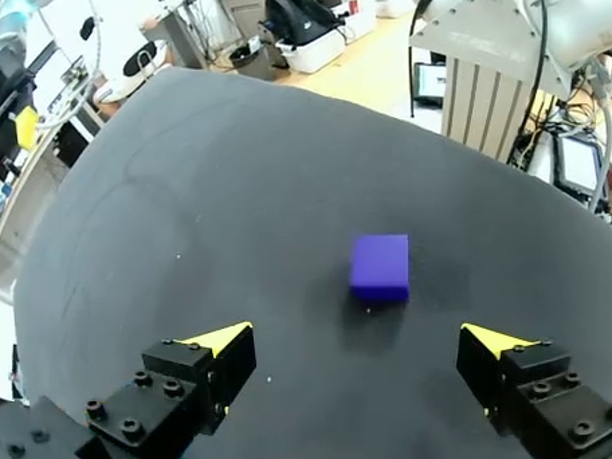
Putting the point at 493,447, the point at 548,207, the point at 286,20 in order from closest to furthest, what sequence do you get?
the point at 493,447 → the point at 548,207 → the point at 286,20

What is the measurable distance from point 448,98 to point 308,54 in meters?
1.353

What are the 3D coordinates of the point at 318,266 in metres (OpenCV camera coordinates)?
(0.008, 0.025, 0.188)

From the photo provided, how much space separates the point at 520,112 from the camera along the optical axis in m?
0.354

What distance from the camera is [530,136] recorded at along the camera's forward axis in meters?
0.686

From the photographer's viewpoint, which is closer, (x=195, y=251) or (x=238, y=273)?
(x=238, y=273)

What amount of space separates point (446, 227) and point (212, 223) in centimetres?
18.6

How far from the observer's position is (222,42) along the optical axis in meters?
2.216

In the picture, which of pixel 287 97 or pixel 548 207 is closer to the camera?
pixel 548 207

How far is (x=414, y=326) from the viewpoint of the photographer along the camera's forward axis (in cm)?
15.0

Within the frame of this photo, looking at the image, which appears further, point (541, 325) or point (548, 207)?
point (548, 207)

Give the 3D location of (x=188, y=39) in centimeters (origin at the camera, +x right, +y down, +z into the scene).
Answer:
(-111.9, -162.9, 192.7)

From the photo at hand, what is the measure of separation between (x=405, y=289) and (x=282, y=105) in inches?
9.34

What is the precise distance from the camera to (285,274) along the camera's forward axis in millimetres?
193

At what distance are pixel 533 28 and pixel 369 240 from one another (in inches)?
15.28

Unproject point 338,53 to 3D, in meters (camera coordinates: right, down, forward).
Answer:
(0.176, -1.192, 1.638)

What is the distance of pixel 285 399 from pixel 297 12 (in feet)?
6.059

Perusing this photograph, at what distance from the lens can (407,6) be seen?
1.807 m

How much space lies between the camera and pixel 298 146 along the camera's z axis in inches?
9.70

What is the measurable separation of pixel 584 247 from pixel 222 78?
1.562 feet

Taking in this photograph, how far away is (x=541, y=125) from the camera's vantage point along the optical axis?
60.9 centimetres

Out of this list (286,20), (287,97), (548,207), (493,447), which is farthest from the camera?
(286,20)

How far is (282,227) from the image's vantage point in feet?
0.692
